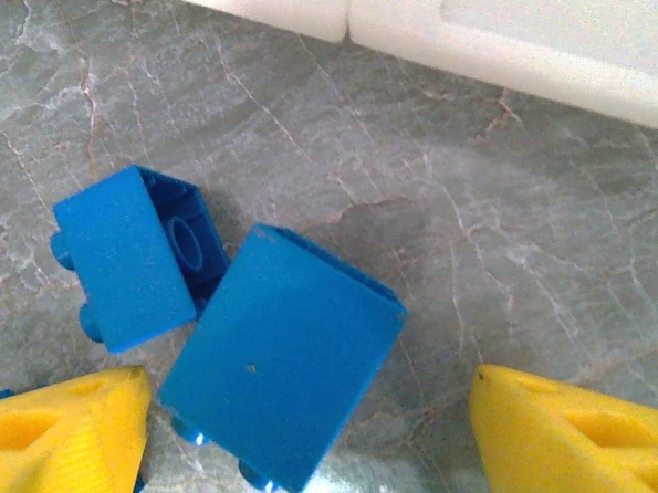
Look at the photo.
(1) How far apart sideways are the gripper tips and the tipped blue brick near <282, 365>, and in what direction?
Solution: For the tipped blue brick near <282, 365>: 0.005 m to the left.
(2) How much higher or lower than the tool line is the tipped blue brick near <282, 365>, as seen by the wrist camera?
Solution: Moving 0.017 m up aligns it.
